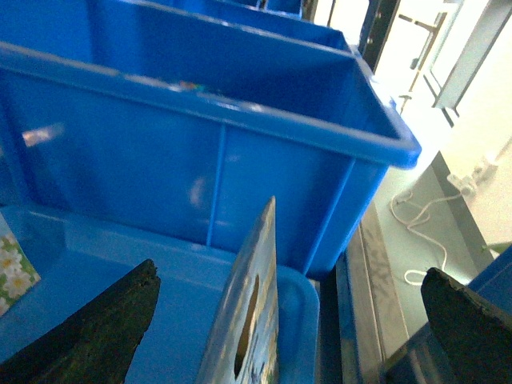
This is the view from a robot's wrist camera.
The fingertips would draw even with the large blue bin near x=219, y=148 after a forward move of 5.9 in.
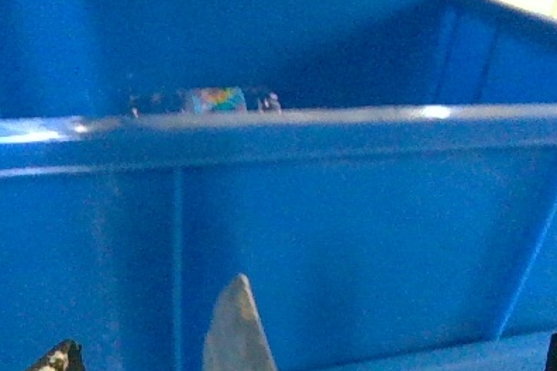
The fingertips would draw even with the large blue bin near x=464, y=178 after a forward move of 6.6 in.
